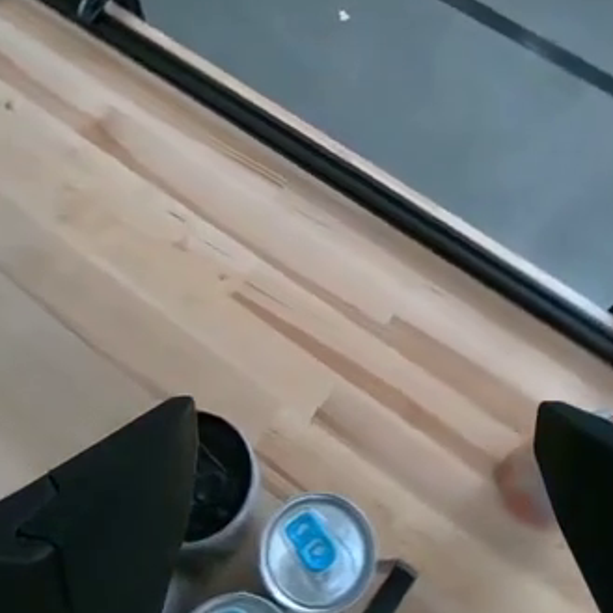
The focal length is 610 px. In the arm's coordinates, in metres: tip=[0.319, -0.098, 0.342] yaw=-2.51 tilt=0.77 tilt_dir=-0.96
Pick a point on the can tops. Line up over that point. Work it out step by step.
Can tops: at (313, 543)
Going straight down, the gripper lands at: (337, 515)
Gap right in the image ~ -0.010 m
Gap up in the image ~ -0.011 m
Image right, in the arm's axes = (cos(yaw), sin(yaw)) = (cos(-2.51), sin(-2.51)) = (-0.807, -0.590)
Image up, in the arm's axes = (-sin(yaw), cos(yaw)) = (0.590, -0.807)
Move = gap right * image right + gap up * image up = -0.010 * (-0.807, -0.590) + (-0.011) * (0.590, -0.807) = (0.002, 0.015) m
Target = tip + move = (0.319, -0.098) + (0.002, 0.015) = (0.321, -0.083) m
Length of the move = sqrt(0.002**2 + 0.015**2) = 0.015 m
Already lined up (within 0.02 m)? 0.015 < 0.02, so yes
